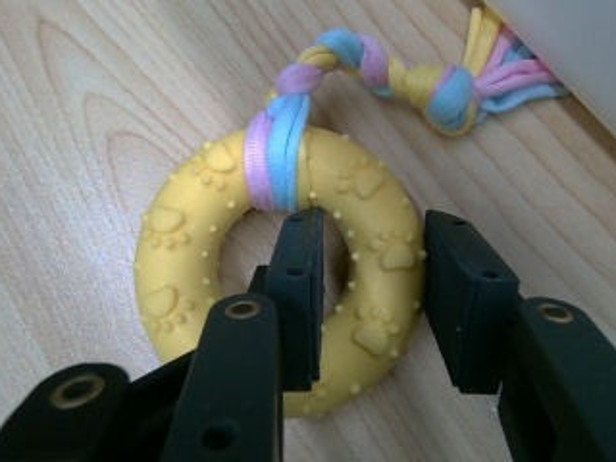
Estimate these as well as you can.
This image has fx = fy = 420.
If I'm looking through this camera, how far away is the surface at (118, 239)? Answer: Somewhere near 0.119 m.
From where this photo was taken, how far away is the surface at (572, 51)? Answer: Roughly 0.093 m from the viewpoint.
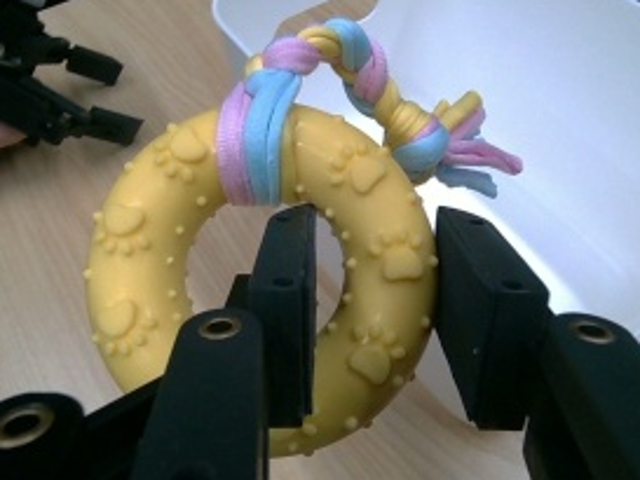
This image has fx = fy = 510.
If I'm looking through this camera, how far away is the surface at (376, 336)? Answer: Somewhere near 0.091 m.
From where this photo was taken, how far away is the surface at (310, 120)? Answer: Roughly 0.096 m from the viewpoint.
